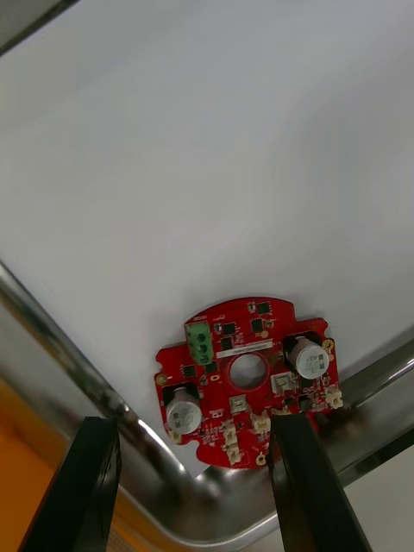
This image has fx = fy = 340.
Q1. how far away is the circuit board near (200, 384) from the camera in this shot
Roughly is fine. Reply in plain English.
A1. Measured from the camera, the circuit board near (200, 384) is 6 inches away.

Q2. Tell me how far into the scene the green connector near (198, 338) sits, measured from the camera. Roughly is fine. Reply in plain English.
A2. In camera coordinates, the green connector near (198, 338) has a depth of 6 inches.

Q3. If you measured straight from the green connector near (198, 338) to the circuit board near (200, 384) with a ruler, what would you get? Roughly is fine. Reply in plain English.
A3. The direct distance between the green connector near (198, 338) and the circuit board near (200, 384) works out to 1 inch.

